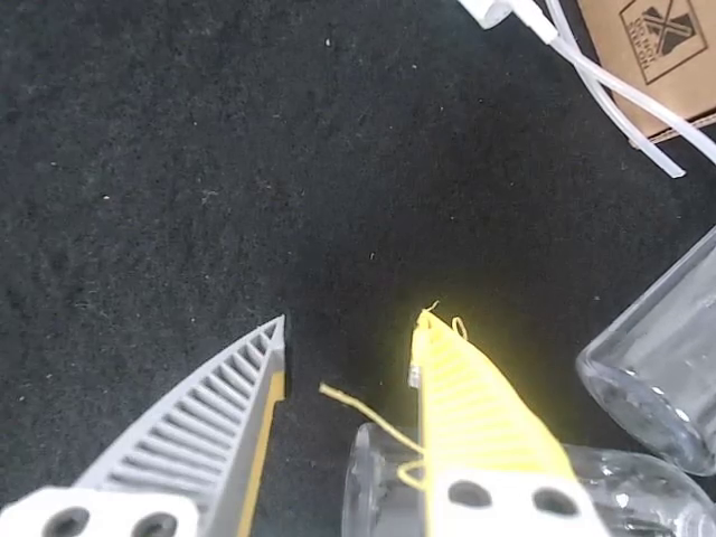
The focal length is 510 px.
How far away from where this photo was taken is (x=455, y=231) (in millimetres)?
158

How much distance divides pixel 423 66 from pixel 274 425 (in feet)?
0.39

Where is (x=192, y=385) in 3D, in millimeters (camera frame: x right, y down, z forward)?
(-30, 25, 101)

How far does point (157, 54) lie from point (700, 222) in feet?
0.58

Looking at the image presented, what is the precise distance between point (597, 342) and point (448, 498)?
9.2cm

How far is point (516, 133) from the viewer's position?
0.16m

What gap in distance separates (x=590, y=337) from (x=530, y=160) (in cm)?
5.8

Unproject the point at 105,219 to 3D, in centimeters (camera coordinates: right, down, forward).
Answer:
(-7.1, -1.2, 15.1)

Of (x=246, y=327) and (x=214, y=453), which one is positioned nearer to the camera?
(x=214, y=453)

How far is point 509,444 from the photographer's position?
0.09 metres

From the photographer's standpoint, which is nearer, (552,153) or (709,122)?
(709,122)

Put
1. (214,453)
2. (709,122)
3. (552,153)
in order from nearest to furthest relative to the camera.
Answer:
(214,453) < (709,122) < (552,153)

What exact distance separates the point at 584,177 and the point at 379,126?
2.63 inches

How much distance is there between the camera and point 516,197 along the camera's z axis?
0.16m

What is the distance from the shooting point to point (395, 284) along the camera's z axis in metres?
0.15

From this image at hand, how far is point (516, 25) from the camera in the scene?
0.16 meters

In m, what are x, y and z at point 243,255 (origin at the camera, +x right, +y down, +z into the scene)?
(-0.031, -0.002, 0.153)

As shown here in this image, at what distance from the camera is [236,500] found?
0.279 feet

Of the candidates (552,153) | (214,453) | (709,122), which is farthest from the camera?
(552,153)

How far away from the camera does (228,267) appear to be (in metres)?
0.15

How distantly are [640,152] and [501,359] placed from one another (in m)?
0.08

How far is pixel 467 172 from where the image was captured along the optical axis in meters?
0.16
